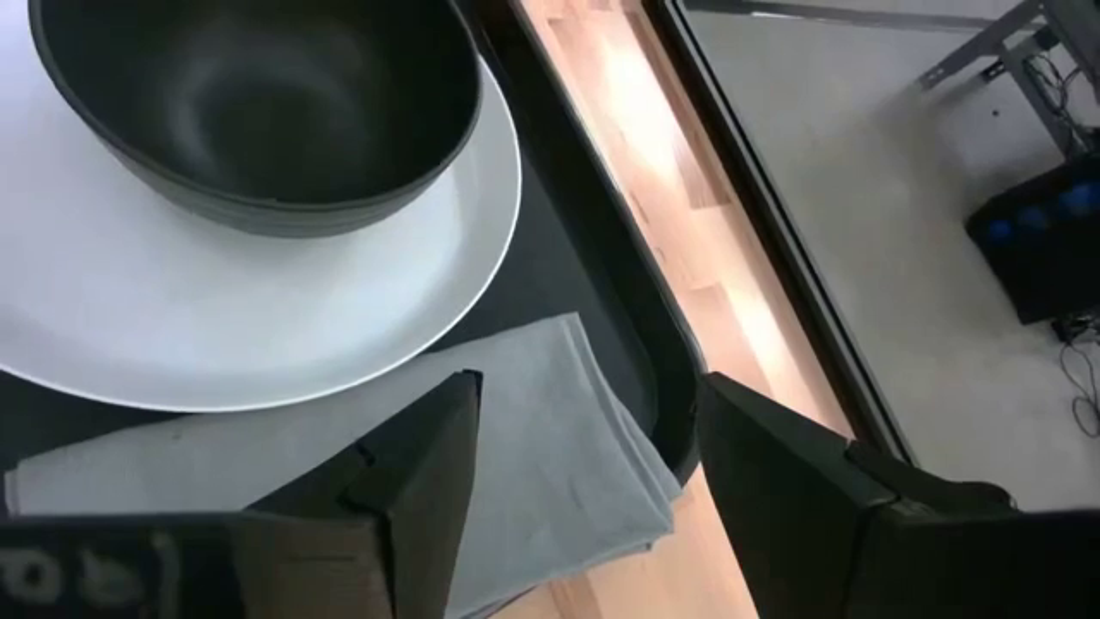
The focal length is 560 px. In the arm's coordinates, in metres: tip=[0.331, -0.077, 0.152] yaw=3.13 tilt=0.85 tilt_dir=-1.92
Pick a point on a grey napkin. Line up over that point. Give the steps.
Grey napkin: at (542, 444)
Spot straight below the gripper: (443, 491)
Error right in the picture: about 0.041 m
Error up in the picture: about 0.021 m
Picture right, in the arm's axes = (cos(yaw), sin(yaw)) = (cos(3.13), sin(3.13)) = (-1.000, 0.012)
Picture up, in the arm's axes = (-sin(yaw), cos(yaw)) = (-0.012, -1.000)
Move = error right * picture right + error up * picture up = 0.041 * (-1.000, 0.012) + 0.021 * (-0.012, -1.000) = (-0.041, -0.021) m
New position = tip + move = (0.331, -0.077) + (-0.041, -0.021) = (0.290, -0.098) m
Distance to move = sqrt((-0.041)^2 + (-0.021)^2) = 0.046 m
Lined up to begin with (within 0.02 m)? 0.046 >= 0.02, so no
